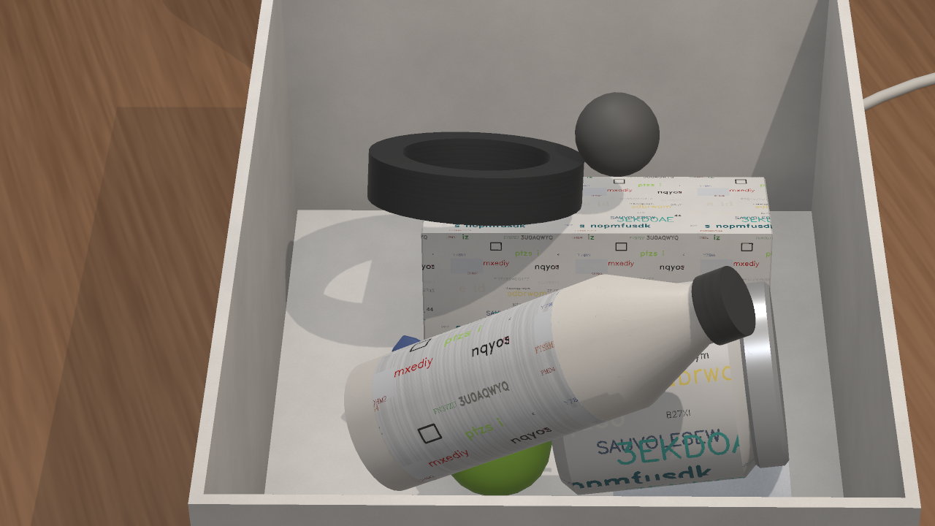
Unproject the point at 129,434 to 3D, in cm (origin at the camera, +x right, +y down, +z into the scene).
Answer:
(-17.4, 8.8, 138.0)

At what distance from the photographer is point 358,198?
150.4 cm

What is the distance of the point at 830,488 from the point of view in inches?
52.62

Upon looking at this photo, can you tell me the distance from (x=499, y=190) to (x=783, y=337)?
0.200 meters

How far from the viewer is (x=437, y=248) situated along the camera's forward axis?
1.377 metres

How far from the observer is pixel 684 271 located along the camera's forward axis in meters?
1.379

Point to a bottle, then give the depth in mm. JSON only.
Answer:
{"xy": [535, 372], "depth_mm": 1105}

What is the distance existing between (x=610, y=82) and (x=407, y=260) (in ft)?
0.488

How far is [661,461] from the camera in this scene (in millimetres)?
1172

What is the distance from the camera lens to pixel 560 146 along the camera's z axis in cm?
139.3

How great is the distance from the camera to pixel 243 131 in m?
1.294

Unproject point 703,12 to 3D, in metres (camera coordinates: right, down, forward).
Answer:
(0.125, -0.132, 1.416)

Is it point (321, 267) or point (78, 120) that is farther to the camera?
point (78, 120)

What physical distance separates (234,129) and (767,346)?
0.505 metres

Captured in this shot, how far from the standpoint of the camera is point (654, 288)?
1.100m

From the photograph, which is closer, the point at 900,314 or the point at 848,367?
the point at 848,367

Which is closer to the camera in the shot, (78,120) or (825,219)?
(825,219)

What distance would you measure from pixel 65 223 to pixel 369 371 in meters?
0.406
